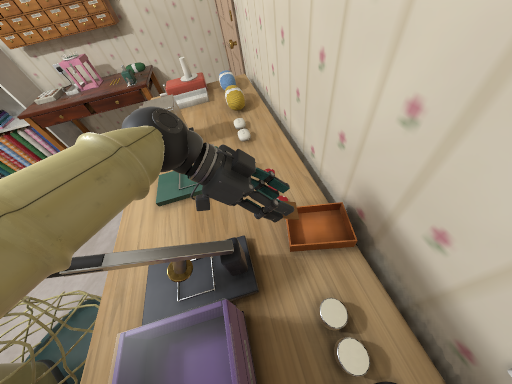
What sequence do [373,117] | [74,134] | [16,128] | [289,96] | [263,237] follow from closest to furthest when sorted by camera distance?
[373,117] → [263,237] → [289,96] → [16,128] → [74,134]

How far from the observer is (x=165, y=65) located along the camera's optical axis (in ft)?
6.841

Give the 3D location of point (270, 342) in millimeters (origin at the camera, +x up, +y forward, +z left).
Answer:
(-273, 348, -26)

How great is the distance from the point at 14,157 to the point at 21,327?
6.080 ft

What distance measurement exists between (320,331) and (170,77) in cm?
262.9

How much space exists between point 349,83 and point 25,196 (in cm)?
44.3

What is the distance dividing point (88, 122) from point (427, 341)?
10.560 feet

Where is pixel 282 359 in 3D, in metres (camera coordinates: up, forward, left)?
(-0.289, 0.331, -0.046)

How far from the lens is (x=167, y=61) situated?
2.064 m

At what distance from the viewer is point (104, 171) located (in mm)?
172

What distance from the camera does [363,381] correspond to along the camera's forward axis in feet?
0.989

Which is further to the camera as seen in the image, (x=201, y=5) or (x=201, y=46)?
(x=201, y=46)

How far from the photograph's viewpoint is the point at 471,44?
0.177m

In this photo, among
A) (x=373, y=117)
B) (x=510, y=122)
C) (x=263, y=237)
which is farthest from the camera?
(x=263, y=237)

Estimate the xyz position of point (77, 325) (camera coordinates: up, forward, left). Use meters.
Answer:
(-0.705, 1.015, 0.942)

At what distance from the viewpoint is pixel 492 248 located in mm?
207

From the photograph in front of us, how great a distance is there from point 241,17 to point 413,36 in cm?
109.8

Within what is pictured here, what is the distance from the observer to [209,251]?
0.337 meters

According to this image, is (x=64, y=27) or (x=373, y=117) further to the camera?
(x=64, y=27)

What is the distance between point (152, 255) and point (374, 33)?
46.9 cm

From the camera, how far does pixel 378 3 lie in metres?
0.253

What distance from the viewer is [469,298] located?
0.813 feet
